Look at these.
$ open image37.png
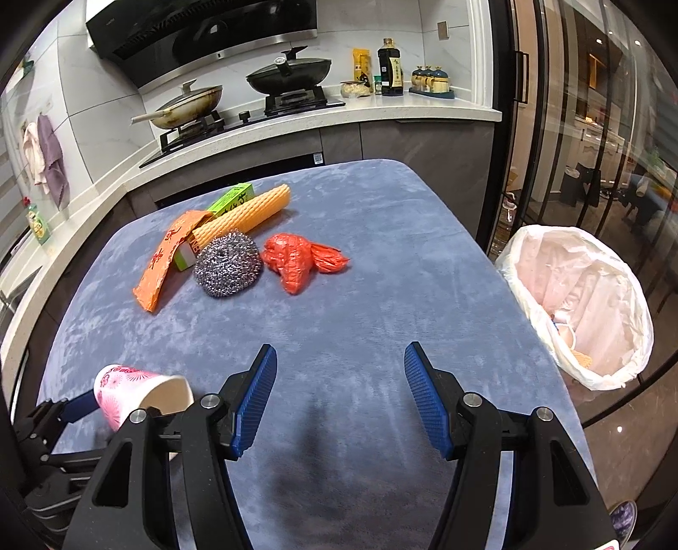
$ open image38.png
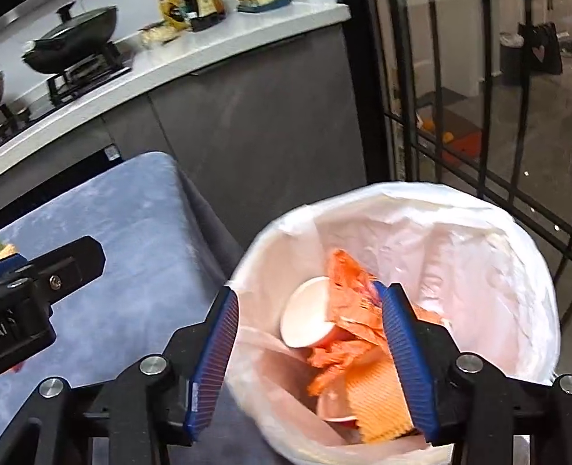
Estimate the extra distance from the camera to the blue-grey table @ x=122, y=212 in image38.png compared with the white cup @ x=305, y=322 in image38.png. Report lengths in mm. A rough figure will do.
The blue-grey table @ x=122, y=212 in image38.png is farther by 74 millimeters.

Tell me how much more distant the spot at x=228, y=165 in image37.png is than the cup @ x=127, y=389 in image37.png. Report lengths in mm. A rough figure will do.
546 millimeters.

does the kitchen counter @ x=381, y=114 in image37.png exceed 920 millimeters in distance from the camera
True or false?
false

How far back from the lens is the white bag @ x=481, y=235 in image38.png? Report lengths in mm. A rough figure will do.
About 276 millimeters.

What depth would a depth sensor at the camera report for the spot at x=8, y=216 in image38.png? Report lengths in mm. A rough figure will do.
Looks like 733 millimeters.

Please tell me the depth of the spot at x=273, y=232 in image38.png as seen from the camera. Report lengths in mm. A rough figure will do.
Around 325 millimeters.

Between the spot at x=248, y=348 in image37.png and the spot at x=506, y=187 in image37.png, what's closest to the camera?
The spot at x=248, y=348 in image37.png is closer.

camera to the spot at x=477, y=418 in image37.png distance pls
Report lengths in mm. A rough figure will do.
Approximately 64 millimeters.

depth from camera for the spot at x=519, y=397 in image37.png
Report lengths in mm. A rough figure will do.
About 158 millimeters.

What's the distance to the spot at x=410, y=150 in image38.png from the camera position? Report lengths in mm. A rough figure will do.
883 millimeters.

